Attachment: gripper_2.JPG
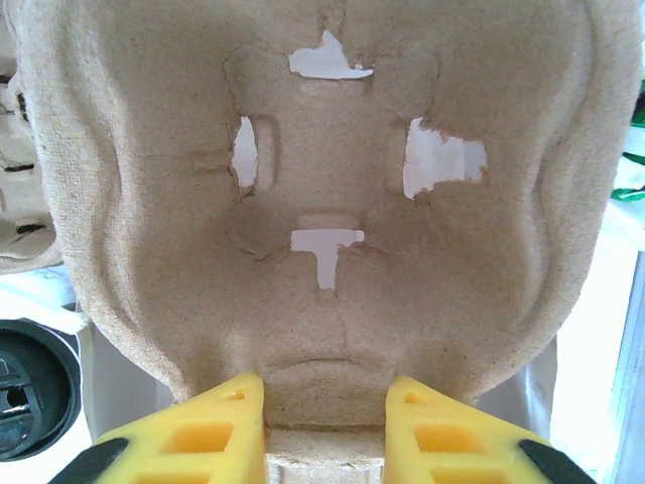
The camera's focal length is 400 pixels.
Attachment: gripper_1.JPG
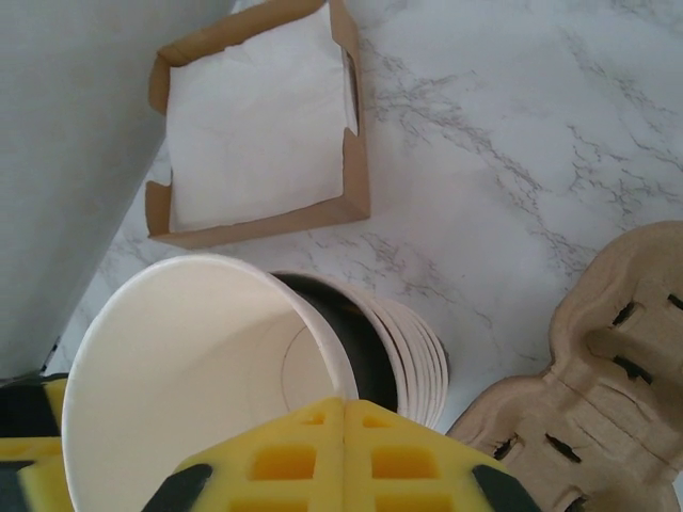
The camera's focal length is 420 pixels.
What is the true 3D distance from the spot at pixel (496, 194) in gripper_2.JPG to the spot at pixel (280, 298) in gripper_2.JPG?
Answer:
Around 2.2 in, point to point.
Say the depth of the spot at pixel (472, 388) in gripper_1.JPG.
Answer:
The camera is 12.4 in from the spot at pixel (472, 388) in gripper_1.JPG.
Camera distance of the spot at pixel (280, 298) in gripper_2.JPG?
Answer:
Approximately 3.9 in.
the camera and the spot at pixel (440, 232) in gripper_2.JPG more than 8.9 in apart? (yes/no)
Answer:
no
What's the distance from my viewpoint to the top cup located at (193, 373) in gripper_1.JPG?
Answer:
It's roughly 6.1 in from the lens.
